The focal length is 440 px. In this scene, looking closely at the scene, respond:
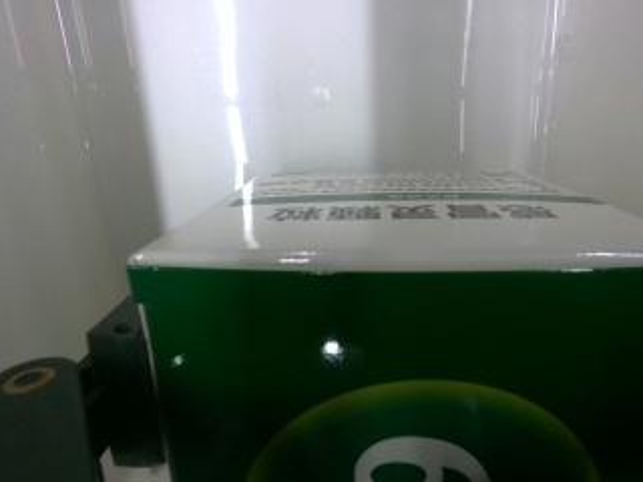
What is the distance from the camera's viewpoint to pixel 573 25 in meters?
0.133

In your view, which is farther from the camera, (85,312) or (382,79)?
(85,312)

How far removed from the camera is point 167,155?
0.151 m

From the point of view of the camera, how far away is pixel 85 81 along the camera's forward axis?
0.145 metres

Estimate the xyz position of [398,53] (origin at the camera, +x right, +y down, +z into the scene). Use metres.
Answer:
(0.025, -0.060, 0.139)

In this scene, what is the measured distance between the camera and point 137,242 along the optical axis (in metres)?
0.161

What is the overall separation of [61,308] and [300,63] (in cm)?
12.3

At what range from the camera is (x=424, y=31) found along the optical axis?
5.36 inches

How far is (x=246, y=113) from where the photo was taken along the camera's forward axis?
14.6 centimetres

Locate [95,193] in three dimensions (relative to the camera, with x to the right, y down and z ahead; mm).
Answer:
(-77, -16, 156)

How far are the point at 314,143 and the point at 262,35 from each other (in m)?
0.037

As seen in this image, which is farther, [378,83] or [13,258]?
[13,258]

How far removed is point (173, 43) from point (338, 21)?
52mm

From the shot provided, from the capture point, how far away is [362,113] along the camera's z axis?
0.145 meters

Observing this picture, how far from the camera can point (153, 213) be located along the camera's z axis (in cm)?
15.7
